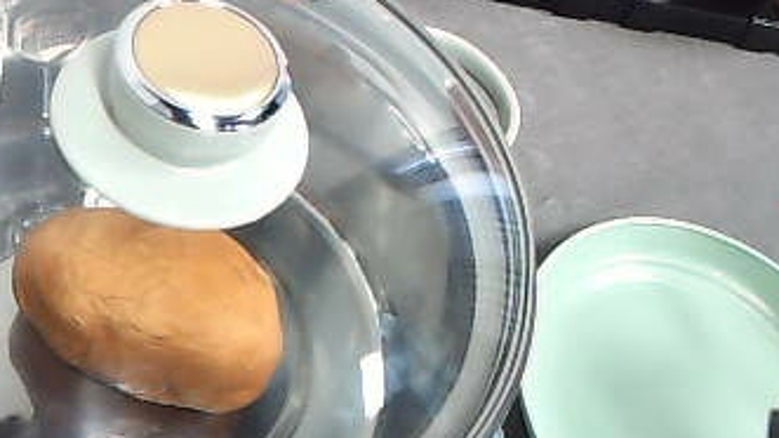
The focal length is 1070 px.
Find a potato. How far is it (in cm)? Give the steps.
Pixel: (165, 312)
Edges: (16, 281), (281, 336)
Apparent span = sqrt((281 - 16)^2 + (336 - 281)^2) = 271 px
True span ≈ 8.8 cm
Depth = focal length * true span / apparent span = 1070 * 8.8 / 271 = 34.7 cm
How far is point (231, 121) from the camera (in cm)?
27.5
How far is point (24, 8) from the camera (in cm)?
36.9
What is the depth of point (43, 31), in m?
0.378
